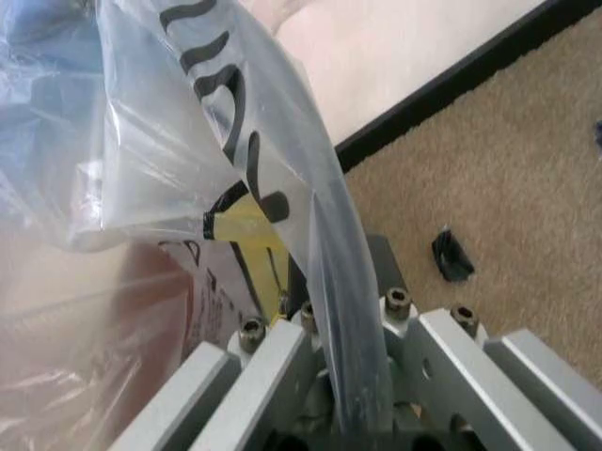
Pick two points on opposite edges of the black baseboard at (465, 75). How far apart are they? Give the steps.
Physical size ≈ 4.4 cm
Edge pixels: (457, 63), (474, 88)
Size in the image = √((474 - 457)² + (88 - 63)²) = 30 px
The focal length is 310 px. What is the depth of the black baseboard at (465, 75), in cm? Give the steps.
Distance = focal length · physical size / size in the image = 310 · 4.4 / 30 = 45.5 cm
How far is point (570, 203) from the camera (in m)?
0.35
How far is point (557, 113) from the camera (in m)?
0.39
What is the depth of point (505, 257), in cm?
36.9
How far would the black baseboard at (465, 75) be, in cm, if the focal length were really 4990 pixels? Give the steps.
Distance = focal length · physical size / size in the image = 4990 · 4.4 / 30 = 731.9 cm
